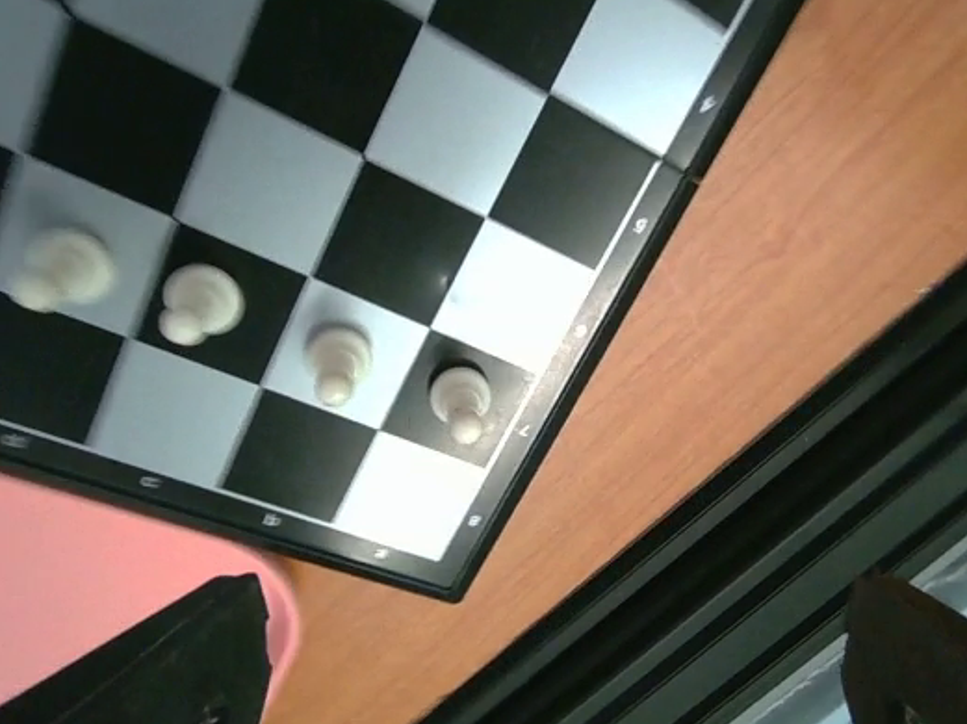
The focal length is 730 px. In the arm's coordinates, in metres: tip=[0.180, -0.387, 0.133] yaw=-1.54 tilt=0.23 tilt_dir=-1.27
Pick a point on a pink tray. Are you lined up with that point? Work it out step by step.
Pink tray: pixel (65, 568)
Spot straight below the gripper: (469, 351)
Gap right in the image: about -0.116 m
Gap up in the image: about -0.061 m
Image right, in the arm's axes = (cos(yaw), sin(yaw)) = (cos(-1.54), sin(-1.54)) = (0.031, -1.000)
Image up, in the arm's axes = (-sin(yaw), cos(yaw)) = (1.000, 0.031)
Move = gap right * image right + gap up * image up = -0.116 * (0.031, -1.000) + (-0.061) * (1.000, 0.031) = (-0.065, 0.114) m
Goal = tip + move = (0.180, -0.387) + (-0.065, 0.114) = (0.115, -0.273) m
Length of the move = sqrt((-0.065)^2 + 0.114^2) = 0.131 m
Lined up (within 0.02 m)? 0.131 >= 0.02, so no
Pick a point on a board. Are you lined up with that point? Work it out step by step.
Board: pixel (433, 127)
Spot straight below the gripper: (469, 351)
Gap right in the image: about -0.006 m
Gap up in the image: about 0.056 m
Image right, in the arm's axes = (cos(yaw), sin(yaw)) = (cos(-1.54), sin(-1.54)) = (0.031, -1.000)
Image up, in the arm's axes = (-sin(yaw), cos(yaw)) = (1.000, 0.031)
Move = gap right * image right + gap up * image up = -0.006 * (0.031, -1.000) + 0.056 * (1.000, 0.031) = (0.056, 0.008) m
Goal = tip + move = (0.180, -0.387) + (0.056, 0.008) = (0.236, -0.379) m
Length of the move = sqrt(0.056^2 + 0.008^2) = 0.057 m
Lined up (within 0.02 m)? 0.057 >= 0.02, so no
